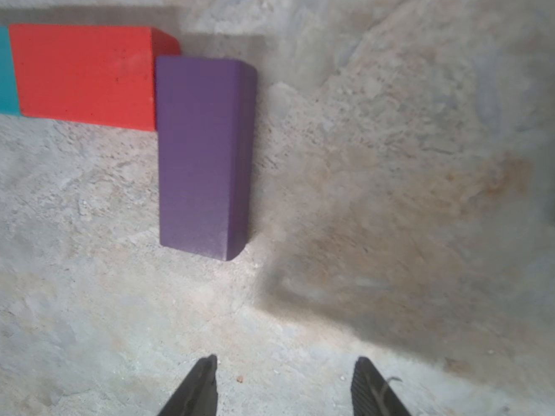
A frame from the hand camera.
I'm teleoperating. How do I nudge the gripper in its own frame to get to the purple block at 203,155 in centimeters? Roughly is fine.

3 cm left, 6 cm up and 3 cm forward

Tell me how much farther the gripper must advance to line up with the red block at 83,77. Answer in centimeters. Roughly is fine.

4 cm

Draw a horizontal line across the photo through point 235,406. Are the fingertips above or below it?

above

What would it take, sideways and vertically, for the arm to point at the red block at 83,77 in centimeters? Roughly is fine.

7 cm left and 8 cm up

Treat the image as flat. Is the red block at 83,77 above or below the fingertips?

above

